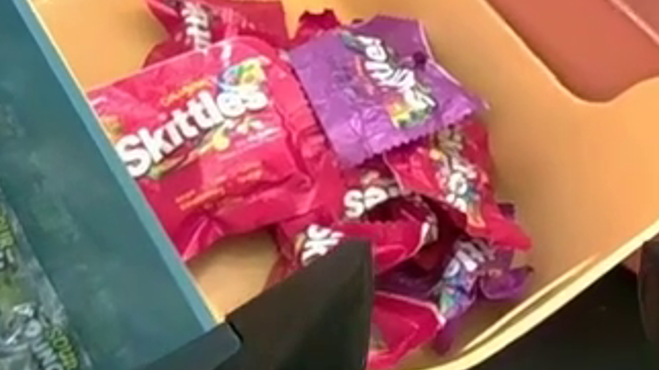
Q: Measure the point at 91,7 to the point at 154,15, straight line. Report lengths in cm. Round it.
A: 4
Q: Measure the point at 543,217 to the point at 11,29, straight line. Report lengths in cm. Round it.
A: 19
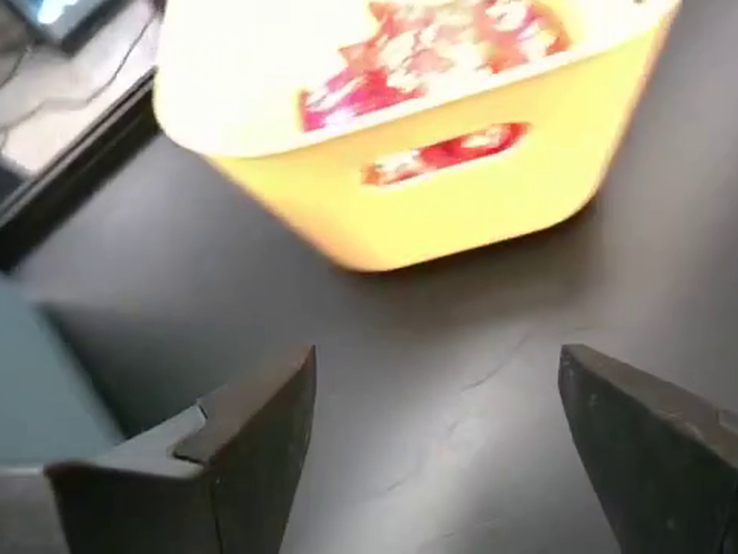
Q: Measure the point at 495,373 to the point at 23,440, straight line. Report lengths in cm. Round it.
A: 19
Q: Measure the point at 443,174 to the point at 125,208, straight line. Report lengths in cm. Round it.
A: 26
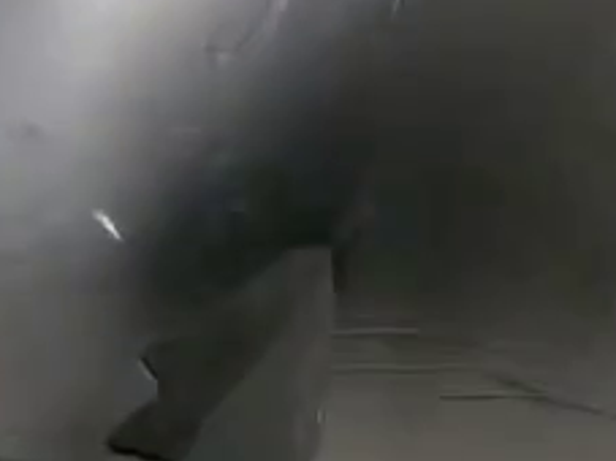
Q: Measure the point at 115,20 to the point at 172,275, straight line. Report lengths in cm. Round it.
A: 3
Q: Measure the point at 58,334 to the point at 541,367, straight line. Report lengths in cm. Round it.
A: 6
